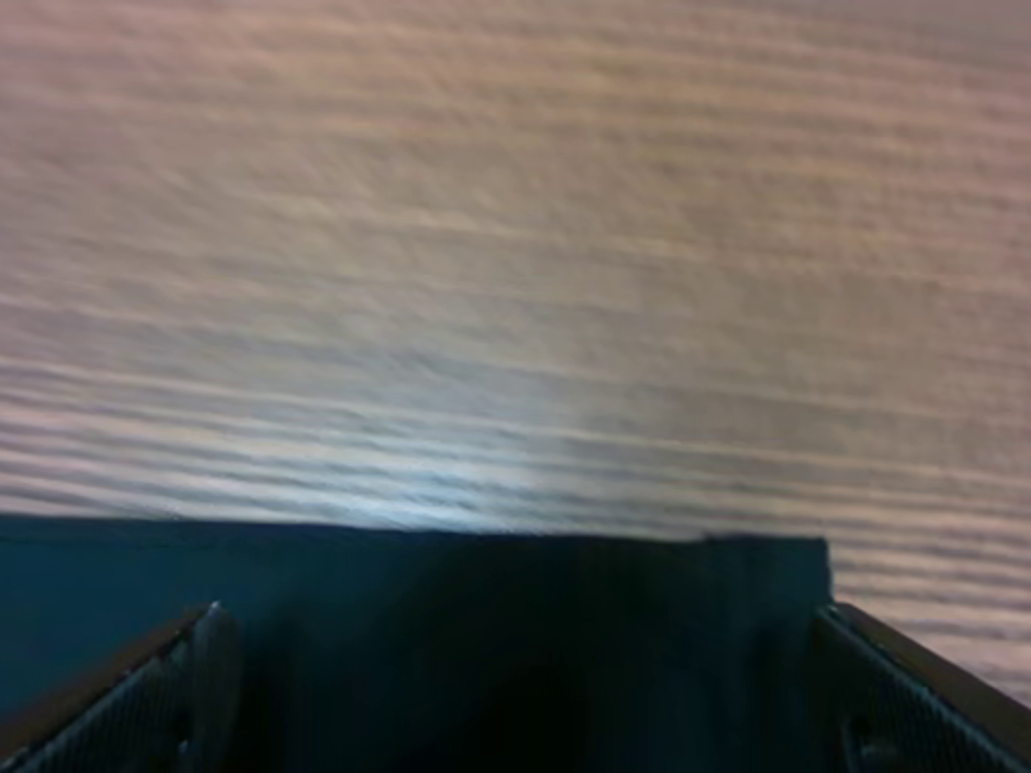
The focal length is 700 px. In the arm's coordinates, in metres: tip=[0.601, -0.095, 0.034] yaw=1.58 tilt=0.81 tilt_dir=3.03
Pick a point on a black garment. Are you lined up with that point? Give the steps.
Black garment: pixel (456, 651)
Where the gripper would land if lowered vertically: (494, 643)
Gap right in the picture ~ -0.007 m
Gap up in the picture ~ -0.001 m
Picture right, in the arm's axes = (cos(yaw), sin(yaw)) = (cos(1.58), sin(1.58)) = (-0.009, 1.000)
Picture up, in the arm's axes = (-sin(yaw), cos(yaw)) = (-1.000, -0.009)
Move = gap right * picture right + gap up * picture up = -0.007 * (-0.009, 1.000) + (-0.001) * (-1.000, -0.009) = (0.001, -0.007) m
Target = tip + move = (0.601, -0.095) + (0.001, -0.007) = (0.602, -0.102) m
Distance to move = sqrt(0.001**2 + (-0.007)**2) = 0.007 m
Lined up (within 0.02 m)? 0.007 < 0.02, so yes
